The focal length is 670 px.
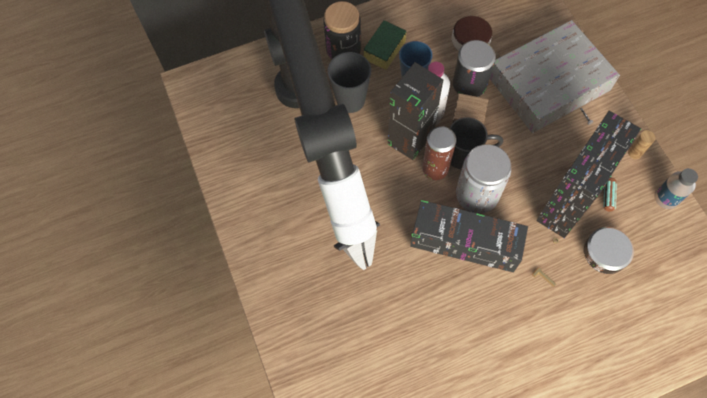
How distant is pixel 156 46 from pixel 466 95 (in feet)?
2.751

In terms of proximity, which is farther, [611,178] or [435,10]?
[435,10]

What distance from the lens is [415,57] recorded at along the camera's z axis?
140.9cm

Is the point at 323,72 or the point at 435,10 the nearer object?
the point at 323,72

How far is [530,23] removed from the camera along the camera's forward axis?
4.921 feet

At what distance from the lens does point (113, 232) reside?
6.755ft

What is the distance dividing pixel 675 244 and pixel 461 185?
1.410ft

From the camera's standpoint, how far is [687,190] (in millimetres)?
1248

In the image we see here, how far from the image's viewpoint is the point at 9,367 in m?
1.904

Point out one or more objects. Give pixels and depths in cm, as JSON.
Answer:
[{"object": "cup", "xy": [349, 76], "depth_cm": 140.2}, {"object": "jar", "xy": [342, 29], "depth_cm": 136.1}, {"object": "can", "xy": [439, 152], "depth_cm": 123.8}, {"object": "bottle", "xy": [676, 189], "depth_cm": 125.3}]

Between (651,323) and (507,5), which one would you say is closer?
(651,323)

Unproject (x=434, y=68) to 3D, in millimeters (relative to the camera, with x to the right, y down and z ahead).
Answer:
(152, -245, 1261)

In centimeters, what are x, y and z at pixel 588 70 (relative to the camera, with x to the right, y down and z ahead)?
(48.2, -26.3, 137.9)

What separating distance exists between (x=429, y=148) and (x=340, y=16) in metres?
0.347

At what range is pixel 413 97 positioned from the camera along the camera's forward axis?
119.3cm

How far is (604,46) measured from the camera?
7.507ft

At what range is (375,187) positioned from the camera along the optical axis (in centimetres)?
135.0

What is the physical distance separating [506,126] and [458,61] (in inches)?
6.84
